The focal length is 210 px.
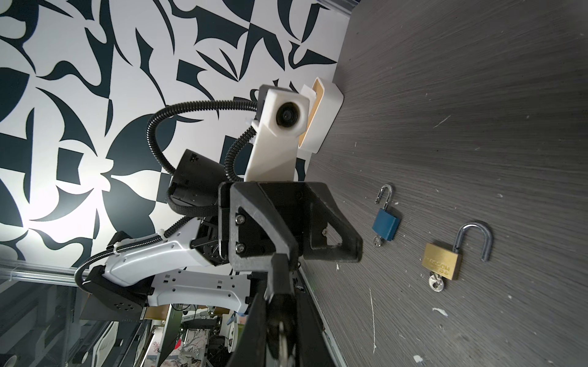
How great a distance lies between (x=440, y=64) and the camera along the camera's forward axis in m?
0.290

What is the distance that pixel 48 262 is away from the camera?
0.661m

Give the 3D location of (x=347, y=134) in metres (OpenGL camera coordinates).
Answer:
(0.159, 0.116, -0.495)

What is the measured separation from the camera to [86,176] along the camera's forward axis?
62.7cm

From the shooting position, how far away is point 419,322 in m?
0.241

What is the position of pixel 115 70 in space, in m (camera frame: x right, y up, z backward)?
(-0.469, 0.311, -0.588)

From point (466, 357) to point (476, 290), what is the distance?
2.33 inches

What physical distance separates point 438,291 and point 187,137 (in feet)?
2.279

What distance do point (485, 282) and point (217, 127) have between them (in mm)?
683

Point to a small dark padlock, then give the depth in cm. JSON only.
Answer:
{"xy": [279, 317], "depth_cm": 7.7}

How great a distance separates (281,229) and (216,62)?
0.674 meters

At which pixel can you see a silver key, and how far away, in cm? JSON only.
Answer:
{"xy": [282, 339], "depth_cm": 7.2}

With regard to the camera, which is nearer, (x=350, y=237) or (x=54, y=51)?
(x=350, y=237)

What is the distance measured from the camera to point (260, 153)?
0.182 metres

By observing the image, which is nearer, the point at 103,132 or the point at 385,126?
the point at 385,126

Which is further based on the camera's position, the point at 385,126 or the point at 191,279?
the point at 191,279

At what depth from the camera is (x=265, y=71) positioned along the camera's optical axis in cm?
67.3

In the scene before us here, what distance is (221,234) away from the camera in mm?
180

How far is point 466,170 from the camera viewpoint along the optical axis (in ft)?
0.750
